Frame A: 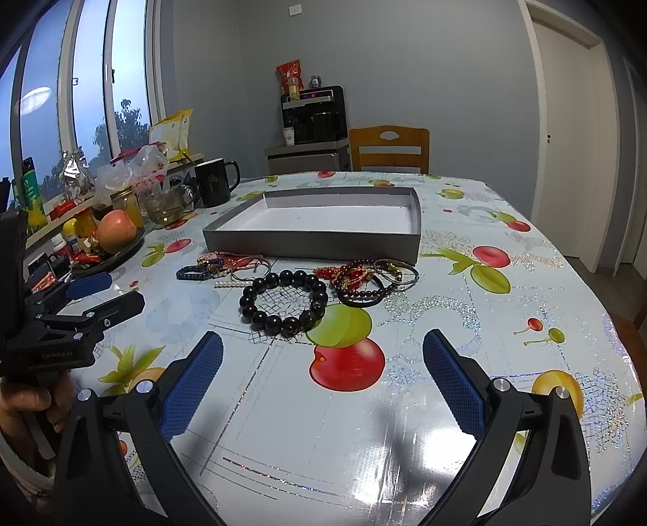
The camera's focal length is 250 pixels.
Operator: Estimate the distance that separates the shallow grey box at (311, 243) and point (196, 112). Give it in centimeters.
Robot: 130.9 cm.
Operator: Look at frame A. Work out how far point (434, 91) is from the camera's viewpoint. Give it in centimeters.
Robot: 106.2 cm.
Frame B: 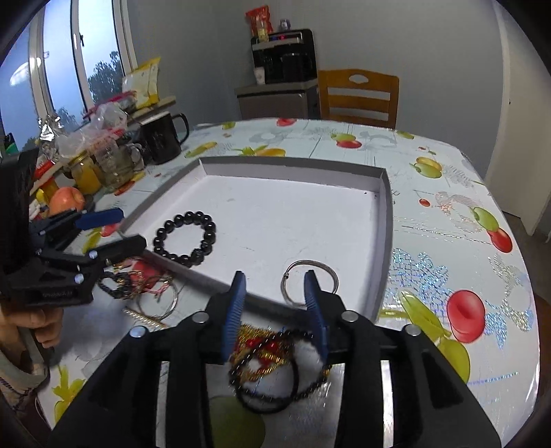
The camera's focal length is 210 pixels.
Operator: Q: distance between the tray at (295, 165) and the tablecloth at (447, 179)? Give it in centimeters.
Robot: 26.5 cm.
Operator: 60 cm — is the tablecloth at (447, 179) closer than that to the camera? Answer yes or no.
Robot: Yes.
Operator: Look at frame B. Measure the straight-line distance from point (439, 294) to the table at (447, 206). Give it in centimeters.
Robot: 14.6 cm.
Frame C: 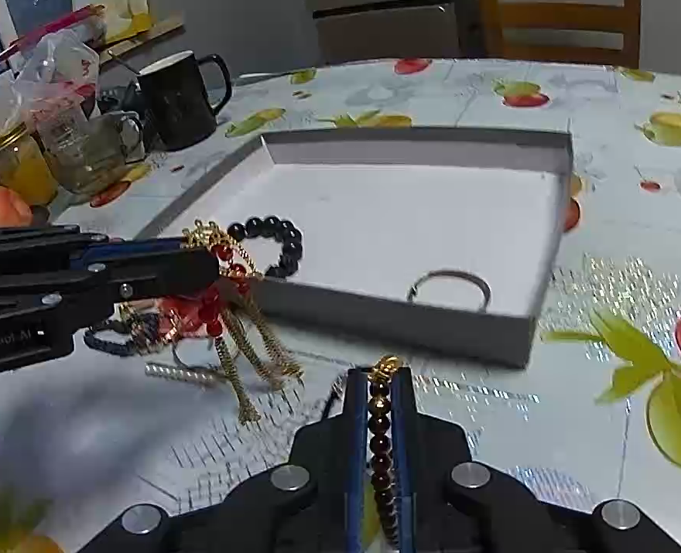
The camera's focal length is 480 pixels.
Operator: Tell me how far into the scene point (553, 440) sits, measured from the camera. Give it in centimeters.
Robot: 18.5 cm.
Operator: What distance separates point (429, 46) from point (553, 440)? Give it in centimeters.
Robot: 110.0 cm.
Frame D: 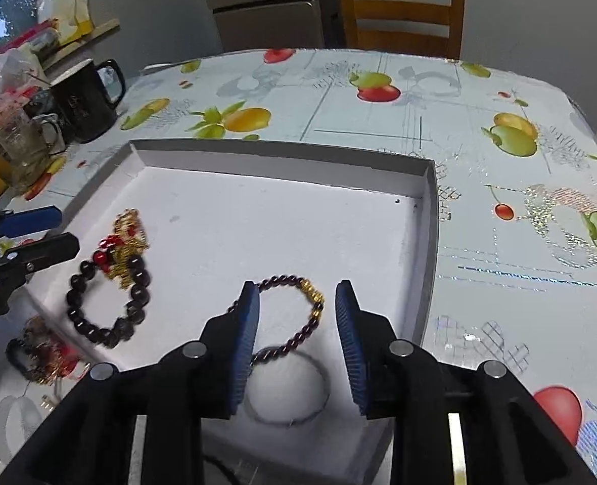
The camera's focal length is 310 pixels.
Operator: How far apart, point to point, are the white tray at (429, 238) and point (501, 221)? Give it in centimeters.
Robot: 8.4 cm.
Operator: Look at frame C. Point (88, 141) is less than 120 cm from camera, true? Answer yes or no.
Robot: Yes.
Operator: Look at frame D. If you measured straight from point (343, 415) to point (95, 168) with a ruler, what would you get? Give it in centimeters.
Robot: 38.9 cm.
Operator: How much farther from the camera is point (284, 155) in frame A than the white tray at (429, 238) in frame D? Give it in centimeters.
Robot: 107.0 cm.
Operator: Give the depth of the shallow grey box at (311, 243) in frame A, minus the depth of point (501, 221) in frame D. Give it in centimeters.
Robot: 8.7 cm.
